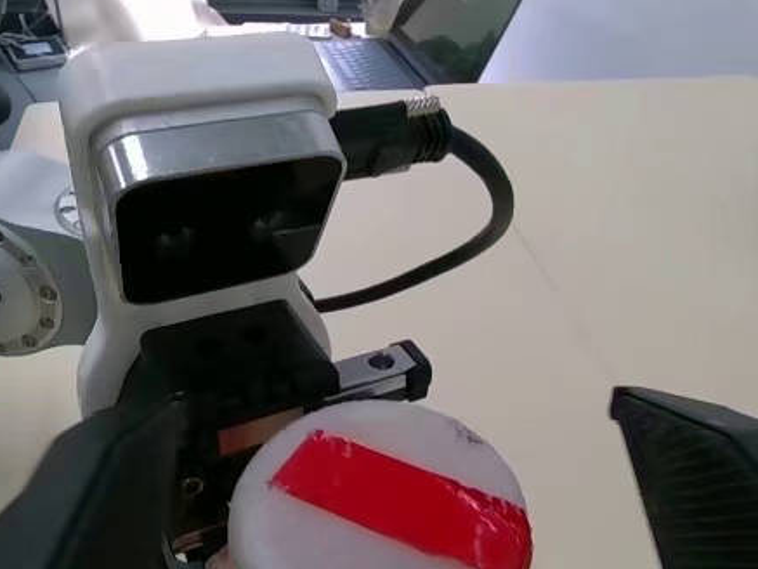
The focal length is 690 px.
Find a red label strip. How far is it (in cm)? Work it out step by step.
Pixel: (417, 507)
Endpoints: (297, 450), (529, 559)
Apparent span = sqrt((529 - 297)^2 + (559 - 450)^2) = 256 px
True span: about 3.6 cm
Distance from the camera = focal length * true span / apparent span = 690 * 3.6 / 256 = 9.7 cm
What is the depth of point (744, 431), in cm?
7.6
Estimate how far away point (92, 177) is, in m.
0.121
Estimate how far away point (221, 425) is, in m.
0.140
